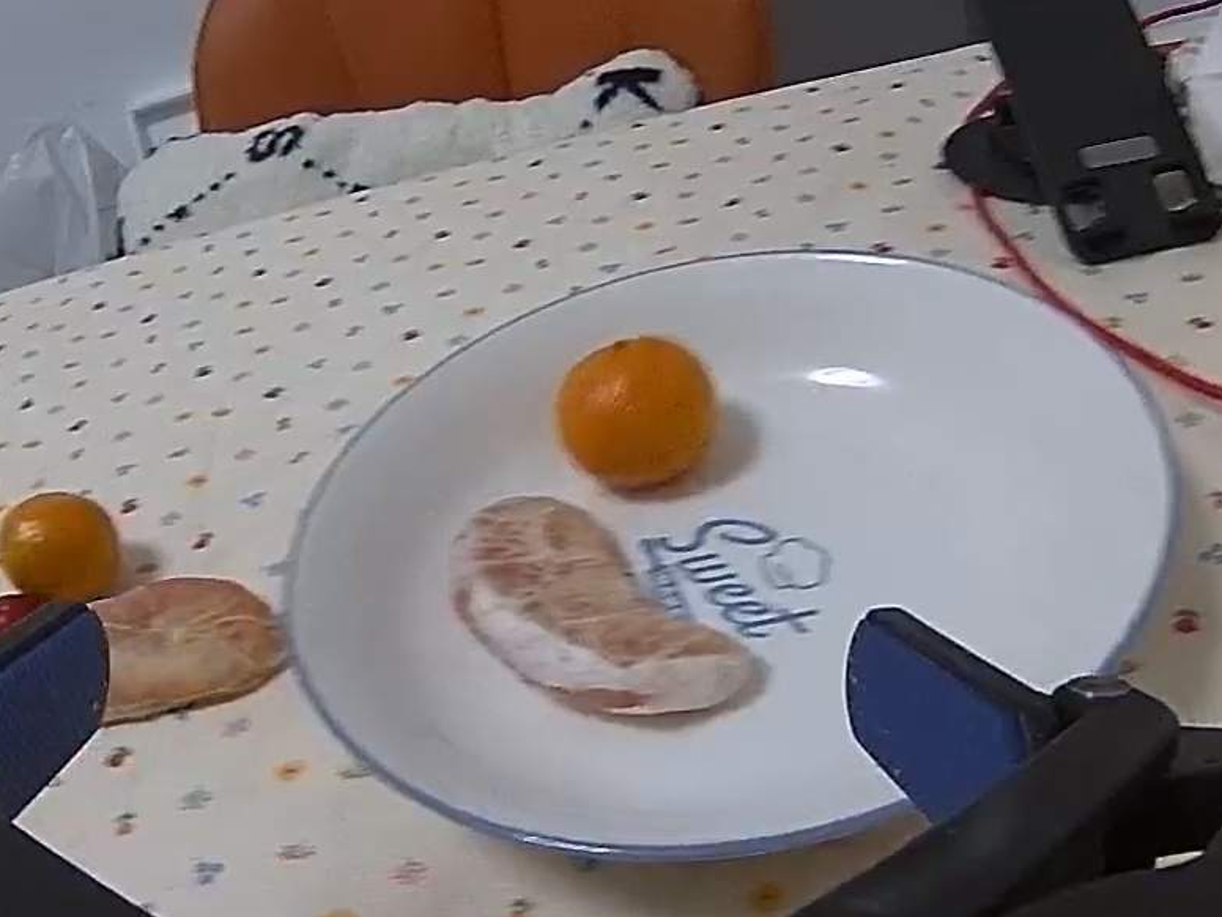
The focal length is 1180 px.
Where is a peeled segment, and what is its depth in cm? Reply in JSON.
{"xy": [605, 629], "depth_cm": 25.0}
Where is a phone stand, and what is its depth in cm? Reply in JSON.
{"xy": [1109, 129], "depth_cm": 36.7}
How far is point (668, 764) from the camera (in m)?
0.23
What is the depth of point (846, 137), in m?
0.48
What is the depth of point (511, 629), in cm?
25.4
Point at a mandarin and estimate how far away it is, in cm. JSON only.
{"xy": [636, 408], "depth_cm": 30.1}
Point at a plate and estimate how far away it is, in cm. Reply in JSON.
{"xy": [991, 334], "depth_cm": 28.7}
